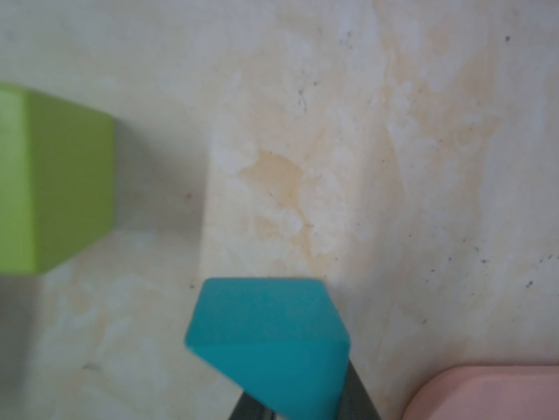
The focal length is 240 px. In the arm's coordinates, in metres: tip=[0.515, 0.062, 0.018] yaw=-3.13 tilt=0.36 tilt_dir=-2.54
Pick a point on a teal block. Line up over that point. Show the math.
Teal block: at (275, 363)
Where the gripper would land: (303, 347)
Offset right in the picture ≈ -0.016 m
Offset up in the picture ≈ 0.023 m (measured parallel to the ground, though from here the point appears below the landing spot)
Picture right, in the arm's axes = (cos(yaw), sin(yaw)) = (cos(-3.13), sin(-3.13)) = (-1.000, -0.012)
Picture up, in the arm's axes = (-sin(yaw), cos(yaw)) = (0.012, -1.000)
Move = offset right × picture right + offset up × picture up = -0.016 × (-1.000, -0.012) + 0.023 × (0.012, -1.000) = (0.016, -0.023) m
New position = tip + move = (0.515, 0.062) + (0.016, -0.023) = (0.531, 0.039) m
Distance to move = √(0.016² + (-0.023)²) = 0.028 m
Lined up before the move (within 0.02 m)? 0.028 ≥ 0.02, so no
